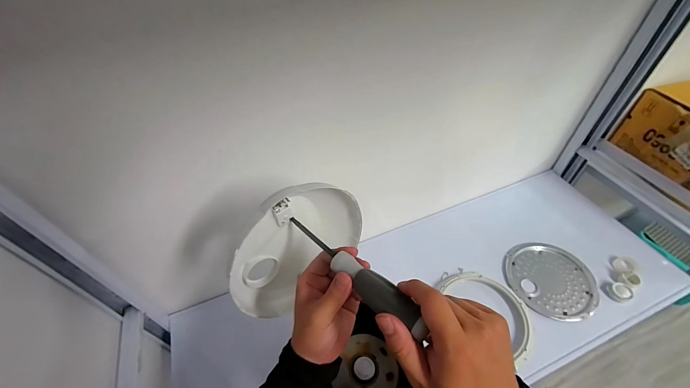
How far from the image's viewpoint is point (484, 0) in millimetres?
621

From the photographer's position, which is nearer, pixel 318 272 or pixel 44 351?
pixel 318 272

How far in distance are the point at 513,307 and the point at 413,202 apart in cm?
31.8

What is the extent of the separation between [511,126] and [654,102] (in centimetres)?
44.6

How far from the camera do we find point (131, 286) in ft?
1.848

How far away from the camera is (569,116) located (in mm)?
796

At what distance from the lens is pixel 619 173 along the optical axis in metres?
0.867

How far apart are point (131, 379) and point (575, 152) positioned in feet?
3.841

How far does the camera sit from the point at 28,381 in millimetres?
360

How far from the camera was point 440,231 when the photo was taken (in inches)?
31.04

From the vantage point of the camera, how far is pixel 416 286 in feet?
0.873

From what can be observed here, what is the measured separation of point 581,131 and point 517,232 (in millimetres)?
340

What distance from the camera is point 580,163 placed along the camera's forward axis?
2.954ft

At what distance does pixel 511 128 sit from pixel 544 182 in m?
0.264

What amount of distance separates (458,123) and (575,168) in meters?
0.461

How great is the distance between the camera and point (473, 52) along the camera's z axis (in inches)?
26.76

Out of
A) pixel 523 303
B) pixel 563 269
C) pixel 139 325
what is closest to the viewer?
pixel 139 325

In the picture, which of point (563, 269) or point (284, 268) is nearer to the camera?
point (284, 268)

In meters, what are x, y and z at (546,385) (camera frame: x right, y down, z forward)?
(0.928, 0.881, 1.410)

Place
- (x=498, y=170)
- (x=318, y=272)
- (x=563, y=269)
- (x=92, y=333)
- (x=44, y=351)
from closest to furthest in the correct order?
(x=318, y=272) → (x=44, y=351) → (x=92, y=333) → (x=563, y=269) → (x=498, y=170)

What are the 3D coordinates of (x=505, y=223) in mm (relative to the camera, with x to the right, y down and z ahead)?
(421, 78, 800)

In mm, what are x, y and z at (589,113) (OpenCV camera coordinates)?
(636, -209, 796)

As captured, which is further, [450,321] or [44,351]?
[44,351]
